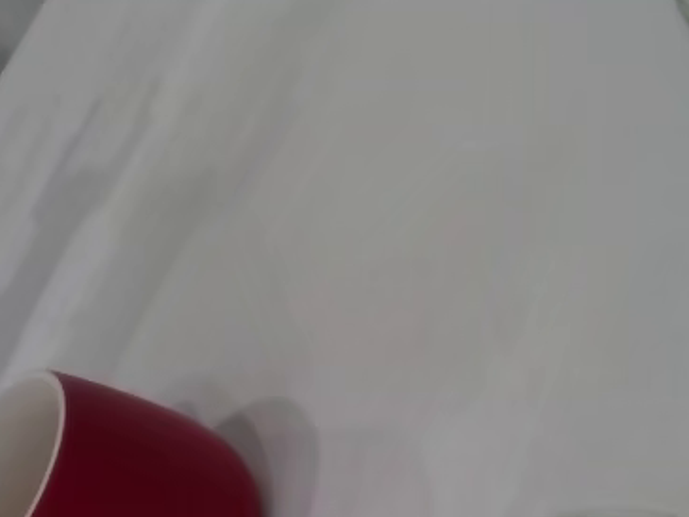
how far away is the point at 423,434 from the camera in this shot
Roughly 36.0 centimeters.

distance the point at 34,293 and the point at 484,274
Roughly 33.6 centimeters.

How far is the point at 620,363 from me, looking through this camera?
Roughly 31.9 centimeters.

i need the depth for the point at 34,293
Roughly 63.4 centimeters.

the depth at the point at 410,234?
Roughly 41.5 centimeters.

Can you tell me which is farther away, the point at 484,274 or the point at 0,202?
The point at 0,202.

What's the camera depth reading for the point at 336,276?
Roughly 43.6 centimeters.

